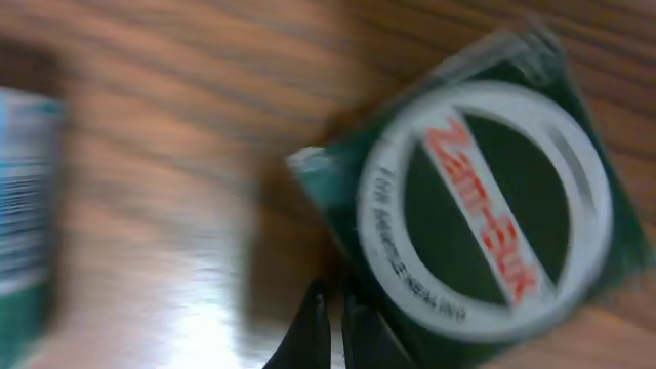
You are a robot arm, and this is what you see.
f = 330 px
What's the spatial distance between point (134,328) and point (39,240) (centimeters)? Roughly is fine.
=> I get 4cm.
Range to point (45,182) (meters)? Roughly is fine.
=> 0.09m.
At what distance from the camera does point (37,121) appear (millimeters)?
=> The depth is 84mm.
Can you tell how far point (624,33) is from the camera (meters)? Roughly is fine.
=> Estimated at 0.10m.
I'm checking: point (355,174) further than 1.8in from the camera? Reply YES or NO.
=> YES.
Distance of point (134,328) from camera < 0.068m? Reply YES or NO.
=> NO.
